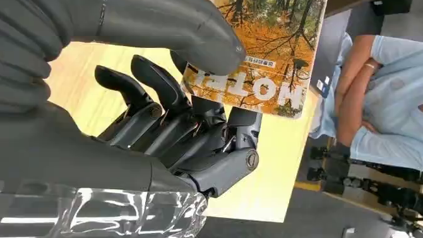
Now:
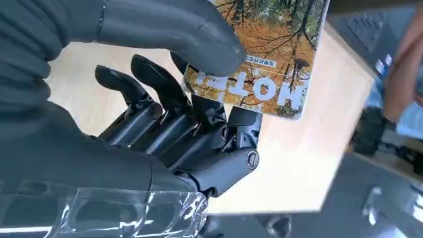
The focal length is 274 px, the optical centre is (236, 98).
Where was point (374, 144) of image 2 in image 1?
[339, 180]
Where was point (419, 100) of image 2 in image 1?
[366, 125]
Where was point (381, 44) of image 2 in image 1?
[319, 69]
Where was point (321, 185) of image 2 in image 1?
[282, 199]
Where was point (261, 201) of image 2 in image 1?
[225, 209]
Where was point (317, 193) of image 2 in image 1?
[280, 207]
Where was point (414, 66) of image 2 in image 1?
[359, 97]
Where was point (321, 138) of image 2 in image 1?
[277, 152]
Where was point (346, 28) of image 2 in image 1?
hidden
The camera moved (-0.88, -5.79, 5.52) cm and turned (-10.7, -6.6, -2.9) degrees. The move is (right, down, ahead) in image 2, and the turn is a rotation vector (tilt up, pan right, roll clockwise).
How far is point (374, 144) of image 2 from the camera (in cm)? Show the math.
Same point in image 1: (339, 180)
Lens distortion: small
Corrected for the turn = (339, 180) rotated by (10.7, 6.6, 2.9) degrees = (369, 135)
Parallax in y = 135 - 144 = -9 px, too small to triangulate
Depth ~ 201.5 cm
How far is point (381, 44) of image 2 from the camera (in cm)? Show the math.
Same point in image 1: (319, 69)
Lens distortion: small
Corrected for the turn = (319, 69) rotated by (10.7, 6.6, 2.9) degrees = (362, 19)
Parallax in y = 19 - 44 = -25 px
Pixels from centre = 19 - 98 = -79 px
Depth = (focal length * move down - pixels from centre * move ahead) / parallax = (274 * (-5.79) - (-79) * 5.52) / (-25) = (-1586.46 - (-436.08)) / (-25) = -1150.38 / (-25) = 46.0 cm
